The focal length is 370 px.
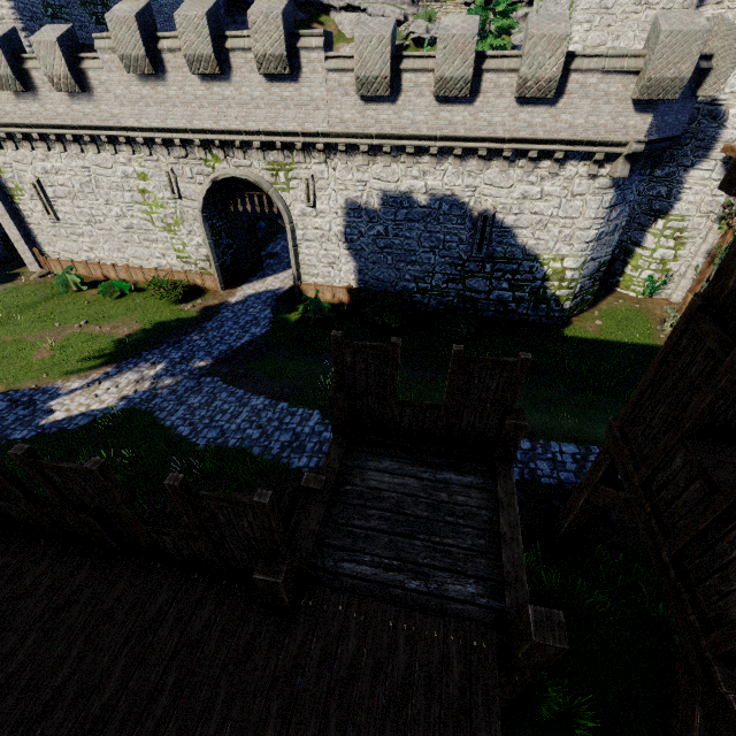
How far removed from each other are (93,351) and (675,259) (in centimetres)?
3062

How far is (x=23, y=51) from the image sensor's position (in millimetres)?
16703

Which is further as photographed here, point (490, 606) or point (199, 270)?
point (199, 270)

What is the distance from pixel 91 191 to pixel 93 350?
947 centimetres

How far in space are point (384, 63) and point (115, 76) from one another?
472 inches

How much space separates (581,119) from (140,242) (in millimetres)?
22893

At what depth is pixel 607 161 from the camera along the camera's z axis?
14.9 meters

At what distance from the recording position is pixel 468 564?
5.30 m

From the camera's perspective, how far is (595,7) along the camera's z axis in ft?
56.9

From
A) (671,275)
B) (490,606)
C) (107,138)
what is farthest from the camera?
(671,275)

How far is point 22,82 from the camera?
16797 millimetres

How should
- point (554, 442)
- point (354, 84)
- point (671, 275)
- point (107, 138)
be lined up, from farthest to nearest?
point (671, 275)
point (107, 138)
point (354, 84)
point (554, 442)

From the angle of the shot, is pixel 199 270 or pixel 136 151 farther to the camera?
pixel 199 270

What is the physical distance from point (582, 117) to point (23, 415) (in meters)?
24.3

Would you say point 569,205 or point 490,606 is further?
point 569,205

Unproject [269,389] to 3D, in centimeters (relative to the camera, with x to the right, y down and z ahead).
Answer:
(-392, 85, 1466)

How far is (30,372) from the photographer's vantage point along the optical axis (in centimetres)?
1647

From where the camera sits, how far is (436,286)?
1969 centimetres

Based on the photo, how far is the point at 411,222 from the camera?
1789 centimetres

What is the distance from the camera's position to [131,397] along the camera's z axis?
15211 mm

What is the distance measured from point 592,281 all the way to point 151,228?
2434 centimetres

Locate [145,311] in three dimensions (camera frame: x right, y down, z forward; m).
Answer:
(-12.46, -3.19, 20.61)

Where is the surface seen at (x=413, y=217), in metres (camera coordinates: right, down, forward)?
(2.19, -7.23, 17.73)
